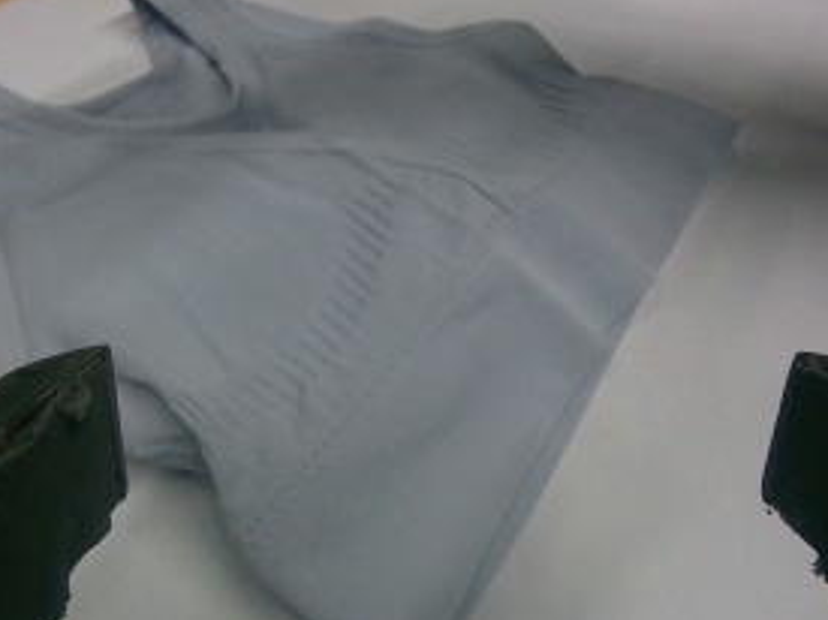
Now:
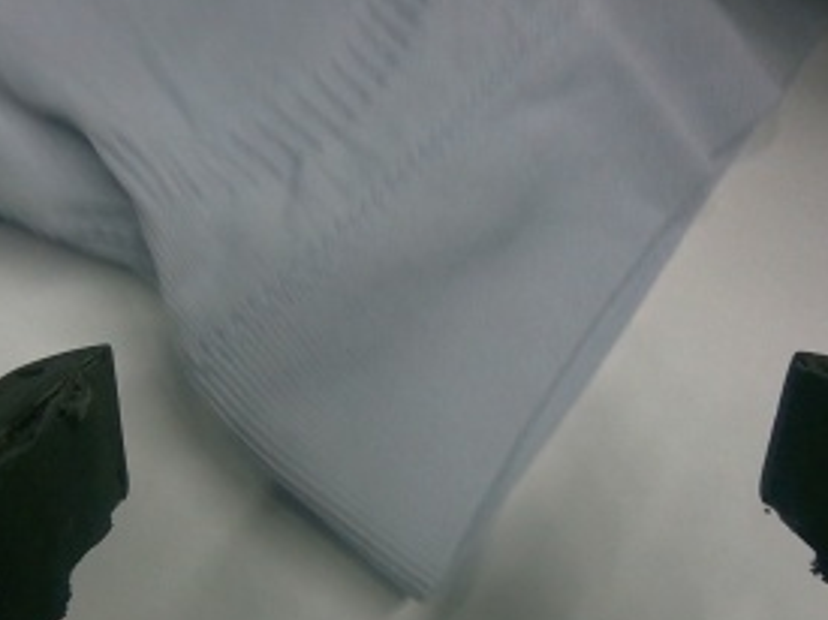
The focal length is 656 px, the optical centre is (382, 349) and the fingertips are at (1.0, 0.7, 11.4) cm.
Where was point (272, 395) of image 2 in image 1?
[298, 558]
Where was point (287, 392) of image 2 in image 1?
[309, 555]
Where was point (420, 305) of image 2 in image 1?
[396, 479]
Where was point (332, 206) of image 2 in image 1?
[328, 417]
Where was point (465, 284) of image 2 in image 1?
[427, 459]
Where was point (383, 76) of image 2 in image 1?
[356, 316]
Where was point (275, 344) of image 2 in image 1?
[298, 523]
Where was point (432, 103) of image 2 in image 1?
[391, 331]
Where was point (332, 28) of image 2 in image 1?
[317, 286]
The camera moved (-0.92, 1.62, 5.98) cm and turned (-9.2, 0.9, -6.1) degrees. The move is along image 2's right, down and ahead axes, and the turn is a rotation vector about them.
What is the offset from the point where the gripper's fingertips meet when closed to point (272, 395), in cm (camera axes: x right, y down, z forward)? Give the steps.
Same point in image 1: (298, 558)
Lens distortion: small
Without the rotation = (298, 558) rotated by (9.2, -0.9, 6.1) degrees = (275, 437)
Parallax in y = 437 - 395 = 42 px
Pixels from centre = 437 - 349 = 88 px
Depth = (focal length × move down - pixels from centre × move ahead) / parallax = (656 × 1.62 - 88 × 5.98) / 42 = (1062.72 - 526.24) / 42 = 536.48 / 42 = 12.8 cm
Right of the camera = (x - centre x) × depth / focal length = (272 - 382) × 12.8 / 656 = -2.1 cm
Down from the camera = (y - centre y) × depth / focal length = (395 - 349) × 12.8 / 656 = 0.9 cm
Offset = (right, down, depth) - fingertips = (-2.1, 0.9, 12.8) - (1.0, 0.7, 11.4) = (-3.1, 0.2, 1.4) cm
If I closed now, would that point be between the fingertips? maybe
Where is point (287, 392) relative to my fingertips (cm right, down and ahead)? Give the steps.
Same point in image 1: (309, 555)
Lens distortion: small
Without the rotation = (309, 555) rotated by (9.2, -0.9, 6.1) degrees = (286, 435)
Parallax in y = 435 - 392 = 43 px
Pixels from centre = 435 - 349 = 86 px
Depth = (focal length × move down - pixels from centre × move ahead) / parallax = (656 × 1.62 - 86 × 5.98) / 43 = (1062.72 - 514.28) / 43 = 548.44 / 43 = 12.8 cm
Right of the camera = (x - centre x) × depth / focal length = (287 - 382) × 12.8 / 656 = -1.9 cm
Down from the camera = (y - centre y) × depth / focal length = (392 - 349) × 12.8 / 656 = 0.8 cm
Offset = (right, down, depth) - fingertips = (-1.9, 0.8, 12.8) - (1.0, 0.7, 11.4) = (-2.9, 0.1, 1.4) cm
If I closed now, would that point be between the fingertips? maybe
